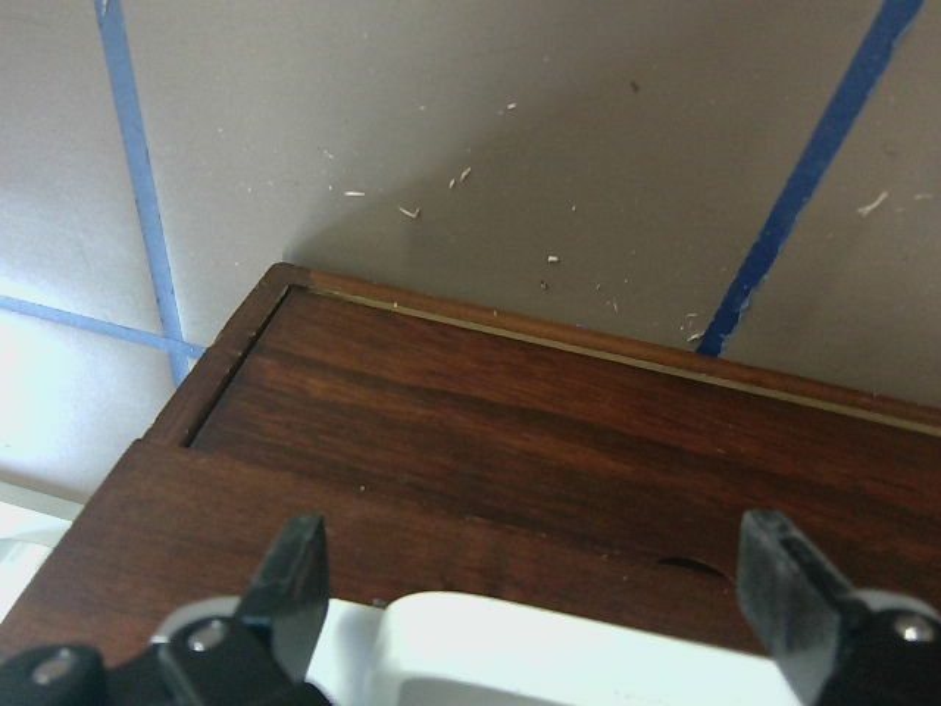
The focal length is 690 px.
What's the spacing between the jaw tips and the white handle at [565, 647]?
Distance is 31 millimeters.
